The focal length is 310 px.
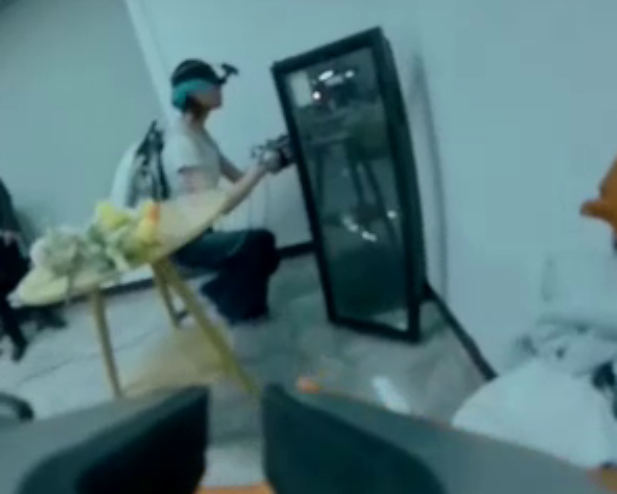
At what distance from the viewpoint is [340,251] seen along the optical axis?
3.768 feet

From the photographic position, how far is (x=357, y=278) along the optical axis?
1.163 meters

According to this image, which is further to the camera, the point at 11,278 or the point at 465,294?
the point at 11,278

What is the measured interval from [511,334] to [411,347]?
1.442 ft

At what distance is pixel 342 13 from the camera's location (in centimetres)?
122.4

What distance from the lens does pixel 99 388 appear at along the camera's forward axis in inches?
44.75

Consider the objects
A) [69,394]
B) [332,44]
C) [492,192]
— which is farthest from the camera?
[69,394]

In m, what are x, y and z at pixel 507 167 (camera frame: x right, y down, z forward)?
(0.416, -0.156, 0.616)

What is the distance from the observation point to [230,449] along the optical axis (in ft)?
2.763

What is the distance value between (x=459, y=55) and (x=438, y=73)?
0.394ft

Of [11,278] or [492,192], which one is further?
[11,278]

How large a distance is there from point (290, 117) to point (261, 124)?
0.756 metres

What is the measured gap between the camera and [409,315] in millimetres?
1104

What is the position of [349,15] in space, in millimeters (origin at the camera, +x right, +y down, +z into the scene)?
(218, -977, 1180)

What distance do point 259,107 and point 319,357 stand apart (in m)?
1.316

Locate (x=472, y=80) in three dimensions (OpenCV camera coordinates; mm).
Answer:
(372, -353, 629)

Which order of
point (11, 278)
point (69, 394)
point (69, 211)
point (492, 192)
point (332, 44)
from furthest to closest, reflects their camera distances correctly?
point (69, 211) > point (11, 278) > point (69, 394) > point (332, 44) > point (492, 192)

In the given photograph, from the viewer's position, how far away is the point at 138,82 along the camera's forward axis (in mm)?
1649

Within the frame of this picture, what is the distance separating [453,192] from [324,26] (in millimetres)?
1144

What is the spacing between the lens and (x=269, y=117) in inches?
65.54

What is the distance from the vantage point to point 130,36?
1.524m

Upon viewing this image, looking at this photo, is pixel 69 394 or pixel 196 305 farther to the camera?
pixel 69 394

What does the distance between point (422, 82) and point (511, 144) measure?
39.5 cm
